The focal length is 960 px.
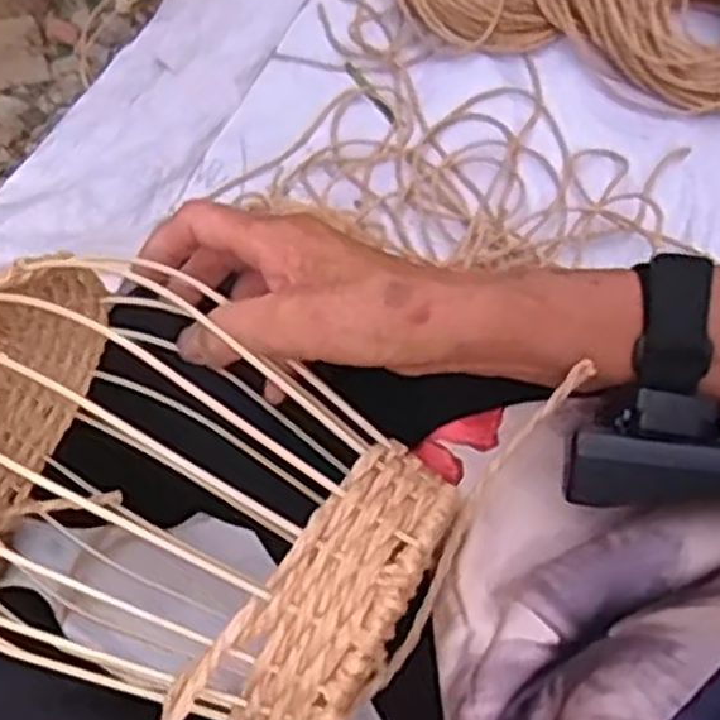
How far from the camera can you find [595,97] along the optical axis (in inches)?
44.31

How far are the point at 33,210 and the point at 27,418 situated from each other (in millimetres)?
491

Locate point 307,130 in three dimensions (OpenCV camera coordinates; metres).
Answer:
(-0.060, -0.255, 1.072)

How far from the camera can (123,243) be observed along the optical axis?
0.989 m

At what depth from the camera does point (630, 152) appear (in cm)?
109.8

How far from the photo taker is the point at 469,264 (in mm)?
996

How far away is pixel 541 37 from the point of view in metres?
1.128

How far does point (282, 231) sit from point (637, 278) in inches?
5.59

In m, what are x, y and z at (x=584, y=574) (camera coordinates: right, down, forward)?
(0.086, 0.084, 0.391)

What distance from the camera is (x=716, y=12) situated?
1.144 meters

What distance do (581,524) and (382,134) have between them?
75.0 centimetres

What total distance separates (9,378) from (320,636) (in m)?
0.232

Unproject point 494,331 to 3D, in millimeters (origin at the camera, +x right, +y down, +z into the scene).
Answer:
(51, -11, 385)

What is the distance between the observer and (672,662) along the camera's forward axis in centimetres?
32.0

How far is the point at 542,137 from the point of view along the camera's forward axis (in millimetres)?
1106

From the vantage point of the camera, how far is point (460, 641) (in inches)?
15.73

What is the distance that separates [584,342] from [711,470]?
6.6 centimetres
